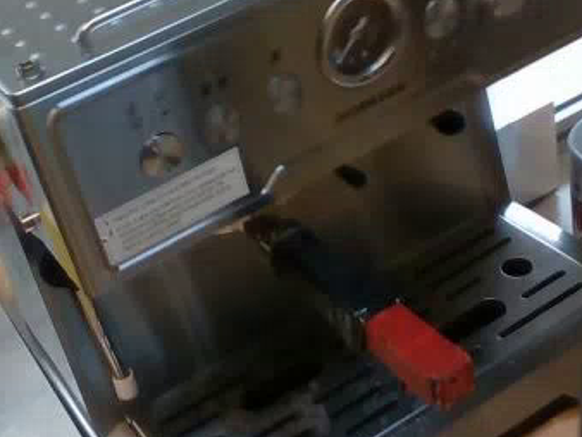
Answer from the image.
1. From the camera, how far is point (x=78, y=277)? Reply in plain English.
Point (x=78, y=277) sits about 43.7cm away.
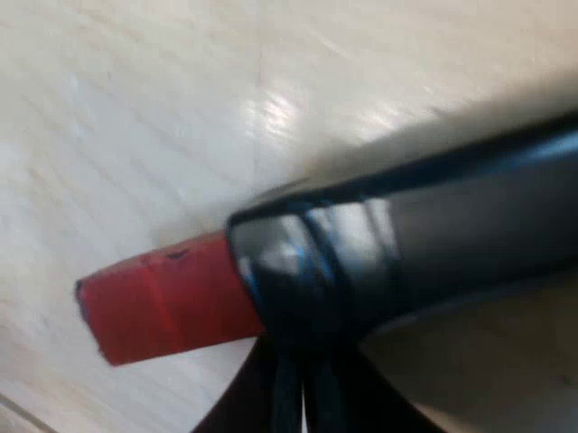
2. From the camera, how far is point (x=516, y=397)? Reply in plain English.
Point (x=516, y=397) sits about 10.4cm away.
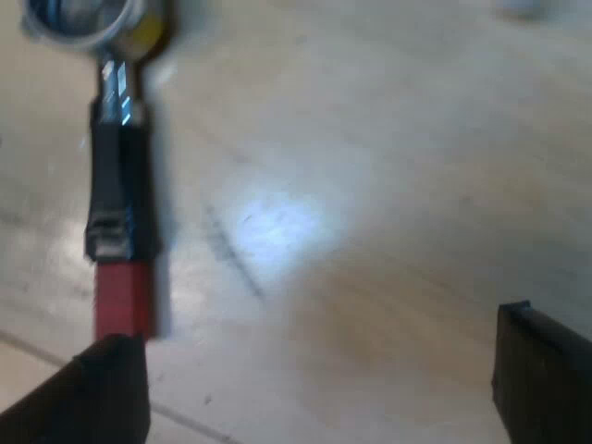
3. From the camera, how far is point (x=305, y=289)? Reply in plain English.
Point (x=305, y=289) sits about 29.3cm away.
